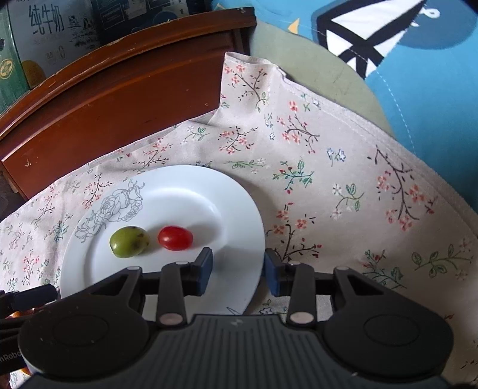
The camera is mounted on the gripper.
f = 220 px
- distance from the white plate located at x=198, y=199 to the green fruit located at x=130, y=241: 7.6 cm
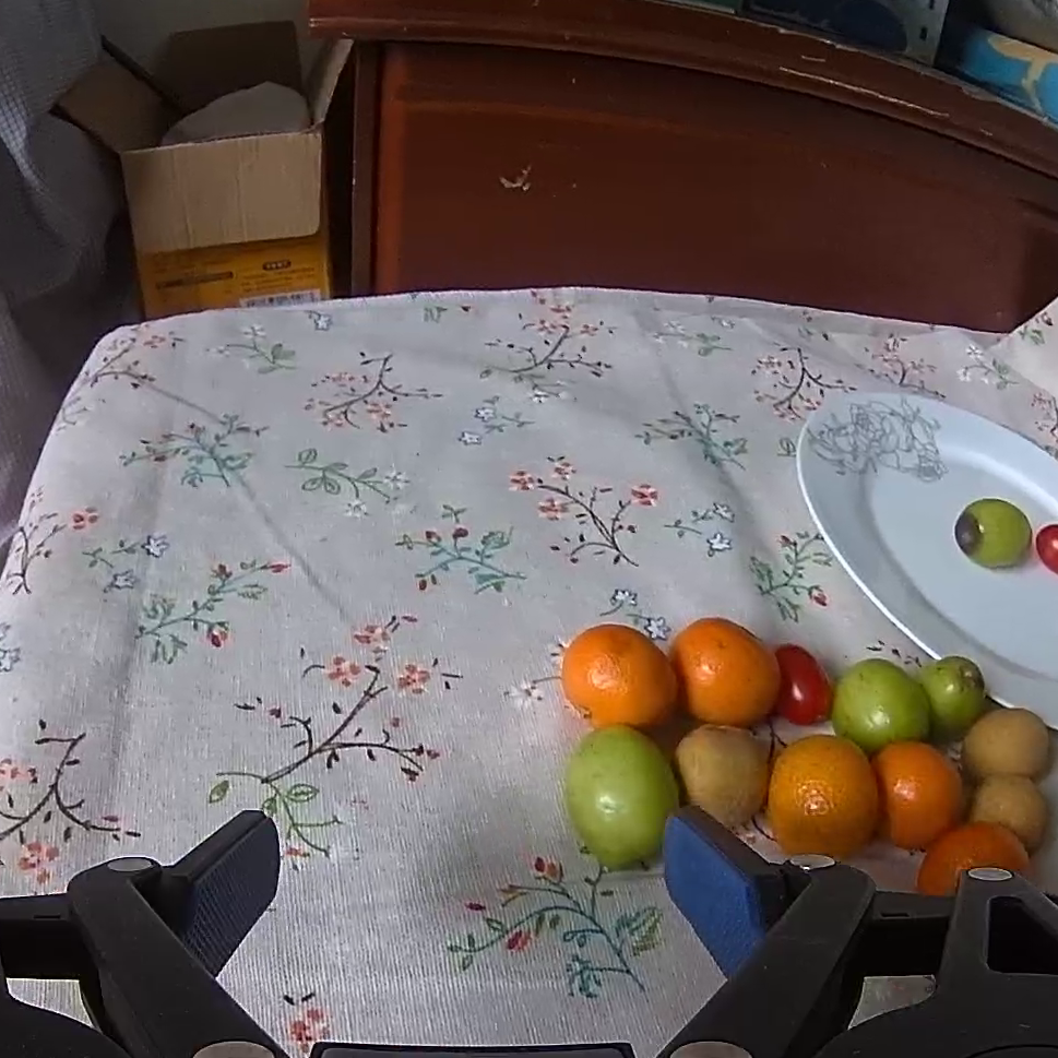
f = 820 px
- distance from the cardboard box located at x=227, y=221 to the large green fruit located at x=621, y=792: 42.7 cm
